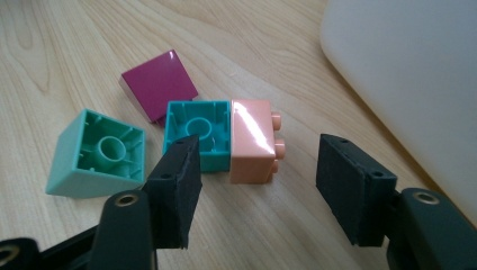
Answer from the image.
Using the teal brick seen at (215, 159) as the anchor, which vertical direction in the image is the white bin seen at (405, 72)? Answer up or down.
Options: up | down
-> up
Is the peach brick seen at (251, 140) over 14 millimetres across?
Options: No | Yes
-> Yes
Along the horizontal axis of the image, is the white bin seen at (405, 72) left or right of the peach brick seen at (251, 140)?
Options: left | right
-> right
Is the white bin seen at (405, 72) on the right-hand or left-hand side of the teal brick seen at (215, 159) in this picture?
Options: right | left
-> right
